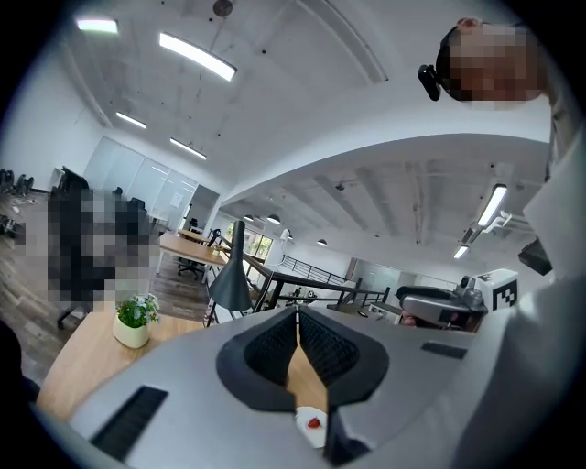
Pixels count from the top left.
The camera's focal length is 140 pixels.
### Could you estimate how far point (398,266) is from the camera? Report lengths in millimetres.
Around 4822 millimetres

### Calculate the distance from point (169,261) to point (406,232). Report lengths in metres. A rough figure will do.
Around 6.98 metres

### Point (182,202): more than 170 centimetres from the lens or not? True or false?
True

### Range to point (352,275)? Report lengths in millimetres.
Around 6231 millimetres

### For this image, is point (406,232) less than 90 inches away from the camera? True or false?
False

